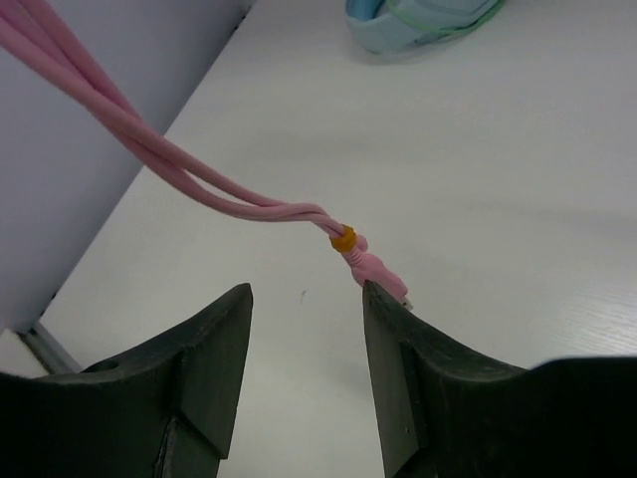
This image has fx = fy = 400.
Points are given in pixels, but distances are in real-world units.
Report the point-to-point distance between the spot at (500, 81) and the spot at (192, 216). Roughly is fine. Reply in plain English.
About 39 cm.
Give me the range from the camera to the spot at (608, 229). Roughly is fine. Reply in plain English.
About 27 cm from the camera.
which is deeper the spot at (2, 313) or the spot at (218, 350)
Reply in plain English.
The spot at (2, 313) lies farther out.
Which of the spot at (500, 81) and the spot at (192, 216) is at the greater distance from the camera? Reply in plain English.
Farther: the spot at (192, 216)
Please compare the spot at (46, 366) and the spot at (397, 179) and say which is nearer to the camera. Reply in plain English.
That would be the spot at (397, 179).
